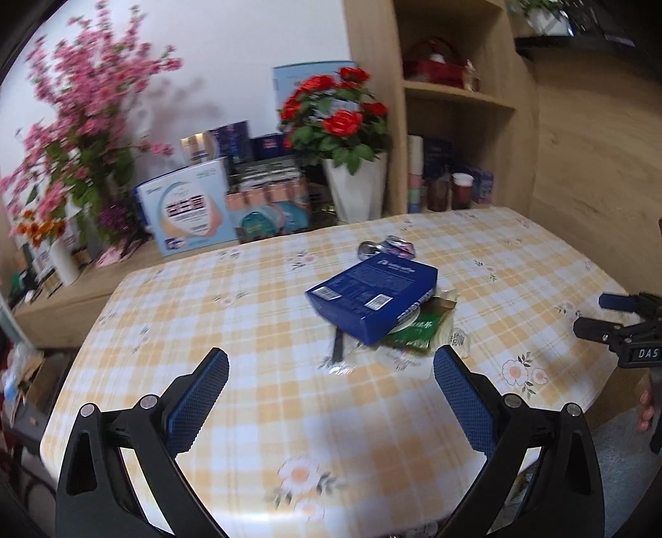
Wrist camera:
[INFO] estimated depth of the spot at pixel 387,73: 47 cm
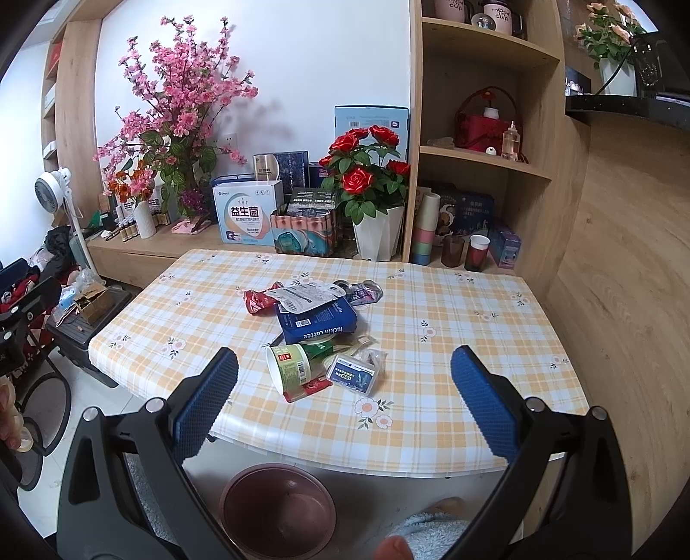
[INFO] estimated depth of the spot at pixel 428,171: 94 cm
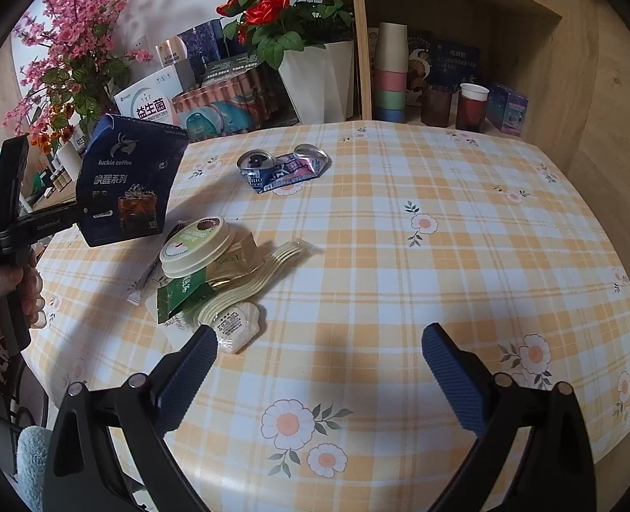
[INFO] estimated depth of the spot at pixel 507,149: 36 cm
